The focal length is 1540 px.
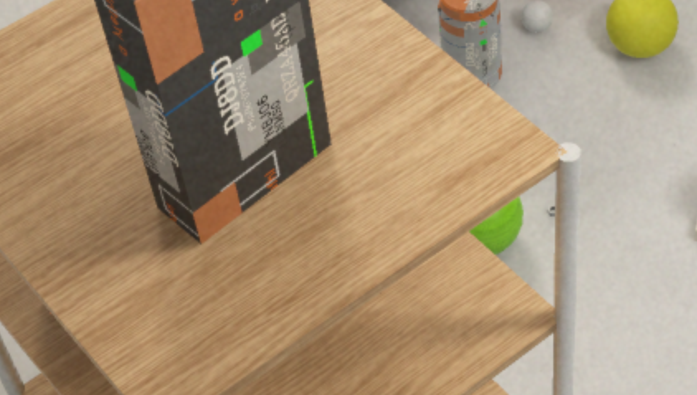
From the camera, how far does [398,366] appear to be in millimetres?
953

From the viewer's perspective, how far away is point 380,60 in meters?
0.902

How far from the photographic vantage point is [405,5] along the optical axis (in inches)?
64.12

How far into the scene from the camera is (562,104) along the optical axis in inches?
59.74

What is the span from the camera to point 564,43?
1571mm

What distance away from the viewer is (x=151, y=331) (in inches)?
31.22

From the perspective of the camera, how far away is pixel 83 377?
0.971 meters

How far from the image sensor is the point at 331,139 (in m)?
0.866

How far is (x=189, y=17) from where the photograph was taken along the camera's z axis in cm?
72.2
